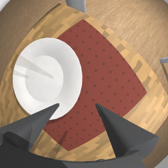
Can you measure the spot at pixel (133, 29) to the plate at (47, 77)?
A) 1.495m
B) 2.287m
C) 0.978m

A) 1.495m

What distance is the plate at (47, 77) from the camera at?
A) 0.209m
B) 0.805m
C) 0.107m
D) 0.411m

A) 0.209m

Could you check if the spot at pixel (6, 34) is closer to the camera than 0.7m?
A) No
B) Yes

A) No

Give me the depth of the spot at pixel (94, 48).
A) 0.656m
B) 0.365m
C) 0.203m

C) 0.203m

